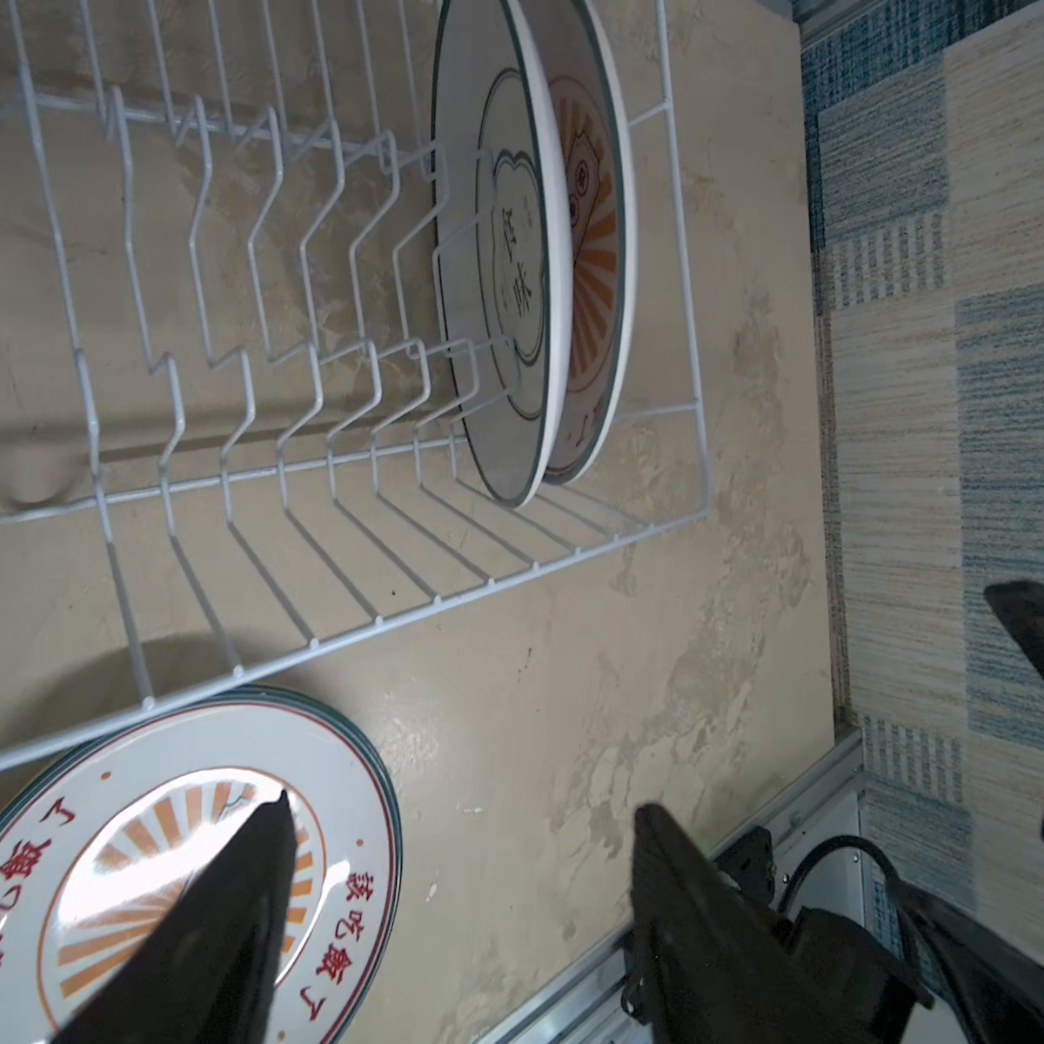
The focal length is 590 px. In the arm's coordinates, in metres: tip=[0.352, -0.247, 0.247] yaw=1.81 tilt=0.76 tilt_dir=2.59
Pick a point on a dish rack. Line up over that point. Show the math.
Dish rack: at (410, 469)
Spot straight below the gripper: (203, 633)
Error right in the picture ≈ 0.111 m
Error up in the picture ≈ 0.081 m
Picture right, in the arm's axes = (cos(yaw), sin(yaw)) = (cos(1.81), sin(1.81)) = (-0.237, 0.972)
Picture up, in the arm's axes = (-sin(yaw), cos(yaw)) = (-0.972, -0.237)
Move = error right × picture right + error up × picture up = 0.111 × (-0.237, 0.972) + 0.081 × (-0.972, -0.237) = (-0.105, 0.089) m
Goal = tip + move = (0.352, -0.247) + (-0.105, 0.089) = (0.247, -0.158) m
Length of the move = √((-0.105)² + 0.089²) = 0.138 m
Lined up already (within 0.02 m)? 0.138 ≥ 0.02, so no
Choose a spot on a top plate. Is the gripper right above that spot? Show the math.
Top plate: at (590, 106)
Spot straight below the gripper: (203, 633)
Error right in the picture ≈ 0.082 m
Error up in the picture ≈ 0.175 m
Picture right, in the arm's axes = (cos(yaw), sin(yaw)) = (cos(1.81), sin(1.81)) = (-0.237, 0.972)
Picture up, in the arm's axes = (-sin(yaw), cos(yaw)) = (-0.972, -0.237)
Move = error right × picture right + error up × picture up = 0.082 × (-0.237, 0.972) + 0.175 × (-0.972, -0.237) = (-0.190, 0.038) m
Goal = tip + move = (0.352, -0.247) + (-0.190, 0.038) = (0.162, -0.209) m
Length of the move = √((-0.190)² + 0.038²) = 0.194 m
Lined up (within 0.02 m)? 0.194 ≥ 0.02, so no
